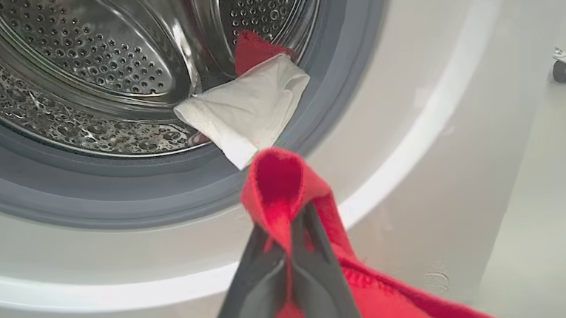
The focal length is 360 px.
Q1. What depth does the camera see point (x=437, y=160) at? [mm] No need to be exact.
A1. 309 millimetres.

Q2. What depth does the camera see point (x=33, y=248) at? [mm] No need to be exact.
A2. 277 millimetres.

Q3. What depth does the camera see point (x=402, y=37) at? [mm] No need to be exact.
A3. 249 millimetres.

Q4. What depth does the camera see point (x=329, y=168) at? [mm] No need to be exact.
A4. 303 millimetres.

Q5. What depth does the camera see point (x=105, y=281) at? [mm] No need to be exact.
A5. 310 millimetres.

Q6. What depth does the camera see point (x=155, y=239) at? [mm] No need to be exact.
A6. 304 millimetres.

Q7. how far away is point (x=402, y=87) from the camera in this shot
[mm] No need to be exact.
A7. 266 millimetres.

